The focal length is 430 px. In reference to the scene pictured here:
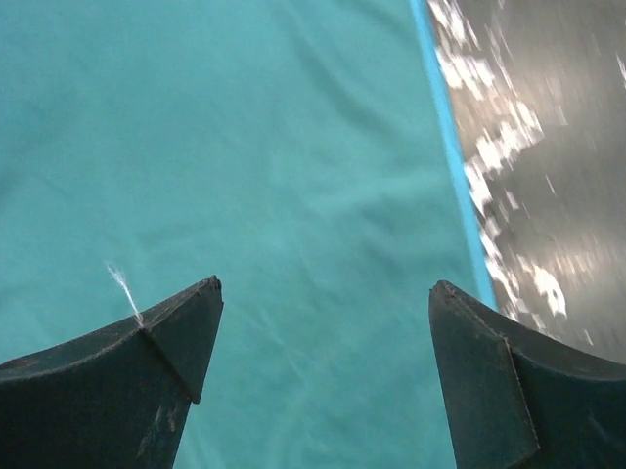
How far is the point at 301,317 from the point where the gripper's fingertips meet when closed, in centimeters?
15.3

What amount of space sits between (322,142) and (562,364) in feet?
0.724

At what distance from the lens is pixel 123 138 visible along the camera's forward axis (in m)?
0.320

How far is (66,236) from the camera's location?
1.160 ft

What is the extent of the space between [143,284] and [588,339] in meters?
0.311

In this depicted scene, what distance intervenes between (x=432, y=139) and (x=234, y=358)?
0.691 feet

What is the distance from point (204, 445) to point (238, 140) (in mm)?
241

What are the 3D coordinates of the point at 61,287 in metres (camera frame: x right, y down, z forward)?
(-0.208, 0.044, 0.365)

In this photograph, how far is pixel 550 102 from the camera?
22.6cm

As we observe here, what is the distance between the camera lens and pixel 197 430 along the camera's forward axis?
1.127 feet

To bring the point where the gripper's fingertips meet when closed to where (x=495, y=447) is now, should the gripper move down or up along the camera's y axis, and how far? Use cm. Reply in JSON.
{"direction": "down", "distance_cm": 2.5}

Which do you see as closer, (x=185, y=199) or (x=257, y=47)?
(x=257, y=47)

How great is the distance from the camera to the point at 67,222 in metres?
0.351

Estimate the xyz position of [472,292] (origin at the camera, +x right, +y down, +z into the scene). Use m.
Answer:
(0.099, 0.036, 0.256)

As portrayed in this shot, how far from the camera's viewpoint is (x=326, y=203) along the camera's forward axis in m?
0.277

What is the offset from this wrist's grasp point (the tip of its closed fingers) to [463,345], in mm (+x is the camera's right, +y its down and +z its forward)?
(35, 9, -43)

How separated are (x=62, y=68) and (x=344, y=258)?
0.254 metres

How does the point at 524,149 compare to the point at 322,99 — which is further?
the point at 322,99

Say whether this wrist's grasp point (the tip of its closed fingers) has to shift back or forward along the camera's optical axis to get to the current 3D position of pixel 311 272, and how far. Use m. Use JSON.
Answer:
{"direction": "forward", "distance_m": 0.140}

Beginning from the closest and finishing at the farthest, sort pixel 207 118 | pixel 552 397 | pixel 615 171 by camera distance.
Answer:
pixel 552 397 → pixel 615 171 → pixel 207 118

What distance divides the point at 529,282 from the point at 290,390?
0.181 metres

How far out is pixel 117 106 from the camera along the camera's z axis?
317 mm

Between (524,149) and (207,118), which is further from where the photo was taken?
(207,118)

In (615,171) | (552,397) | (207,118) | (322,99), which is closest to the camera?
(552,397)

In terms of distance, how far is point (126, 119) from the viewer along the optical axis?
1.039 ft

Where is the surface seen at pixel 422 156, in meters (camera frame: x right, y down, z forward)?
(0.066, -0.047, 0.253)

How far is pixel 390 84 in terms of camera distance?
0.252 meters
